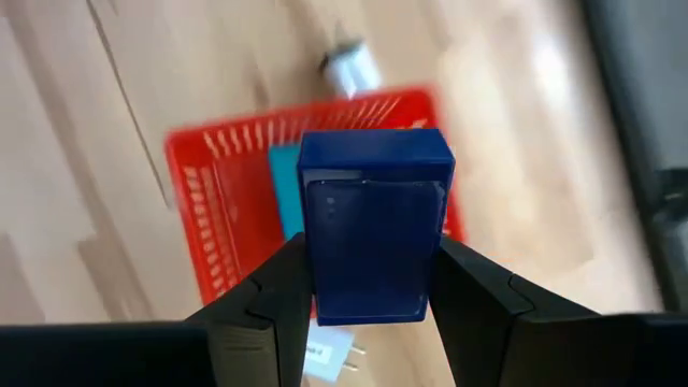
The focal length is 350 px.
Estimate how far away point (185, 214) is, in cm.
17.8
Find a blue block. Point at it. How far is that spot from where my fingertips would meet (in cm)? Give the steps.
Where the fingertips would meet: pixel (376, 249), depth ~ 10.9 cm
Blue block: pixel (373, 172), depth ~ 7.7 cm
Ahead = object depth - fingertip depth = 7.7 - 10.9 = -3.2 cm
Right of the fingertips ~ -0.4 cm
Down from the fingertips ~ -2.2 cm
Distance = sqrt(ahead**2 + right**2 + down**2) = sqrt((-3.2)**2 + (-0.4)**2 + (-2.2)**2) = 3.9 cm
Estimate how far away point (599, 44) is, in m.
0.296
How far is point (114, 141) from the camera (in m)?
0.225
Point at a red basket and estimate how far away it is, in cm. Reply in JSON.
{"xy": [216, 151], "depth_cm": 21.6}
